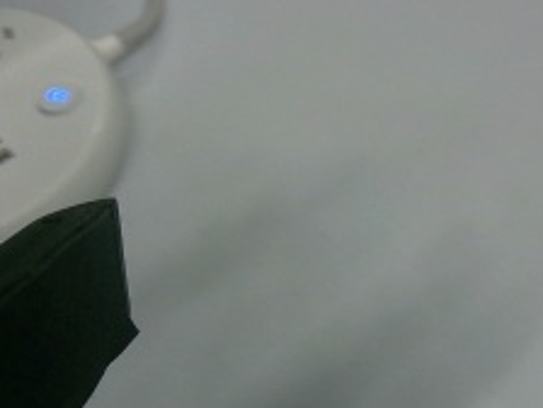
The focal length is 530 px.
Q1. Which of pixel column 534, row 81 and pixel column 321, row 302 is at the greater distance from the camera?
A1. pixel column 534, row 81

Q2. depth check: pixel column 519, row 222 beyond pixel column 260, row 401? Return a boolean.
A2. true

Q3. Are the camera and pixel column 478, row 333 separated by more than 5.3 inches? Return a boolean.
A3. true

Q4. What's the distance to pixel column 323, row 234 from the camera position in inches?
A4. 8.4 inches

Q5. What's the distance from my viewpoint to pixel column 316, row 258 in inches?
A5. 8.2 inches

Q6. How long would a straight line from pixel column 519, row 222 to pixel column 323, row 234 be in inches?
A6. 3.3 inches

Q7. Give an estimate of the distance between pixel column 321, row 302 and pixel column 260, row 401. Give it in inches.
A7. 1.6 inches

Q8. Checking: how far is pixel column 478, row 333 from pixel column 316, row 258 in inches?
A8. 2.7 inches

